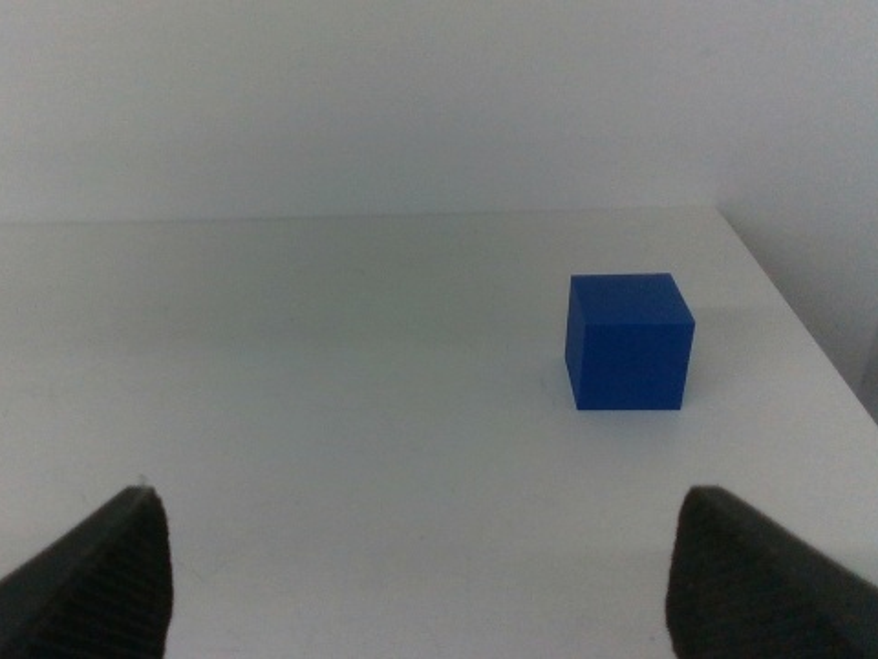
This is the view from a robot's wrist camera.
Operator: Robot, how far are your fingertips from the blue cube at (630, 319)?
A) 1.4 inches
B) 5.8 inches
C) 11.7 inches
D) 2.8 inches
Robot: C) 11.7 inches
